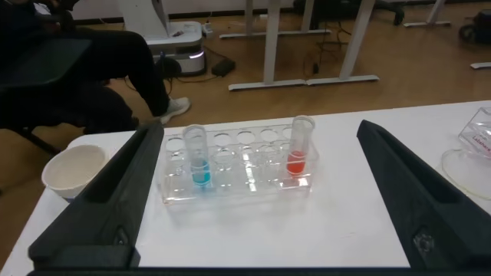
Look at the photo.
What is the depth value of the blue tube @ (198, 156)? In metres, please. 0.334
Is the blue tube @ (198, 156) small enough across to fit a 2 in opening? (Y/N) Y.
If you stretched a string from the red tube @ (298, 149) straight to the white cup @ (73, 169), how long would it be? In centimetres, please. 30.9
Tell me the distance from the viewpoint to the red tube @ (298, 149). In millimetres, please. 353
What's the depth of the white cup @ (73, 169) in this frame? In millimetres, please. 330
